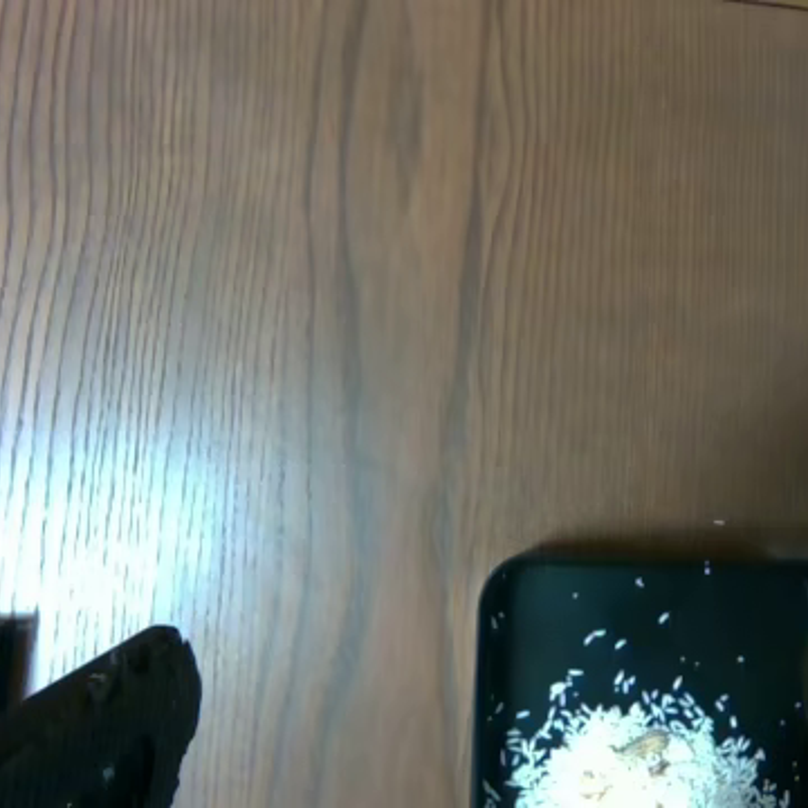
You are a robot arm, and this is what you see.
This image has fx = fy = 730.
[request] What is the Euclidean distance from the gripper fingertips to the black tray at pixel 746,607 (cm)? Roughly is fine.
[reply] 31
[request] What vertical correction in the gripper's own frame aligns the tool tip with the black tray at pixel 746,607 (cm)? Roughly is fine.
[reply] down: 18
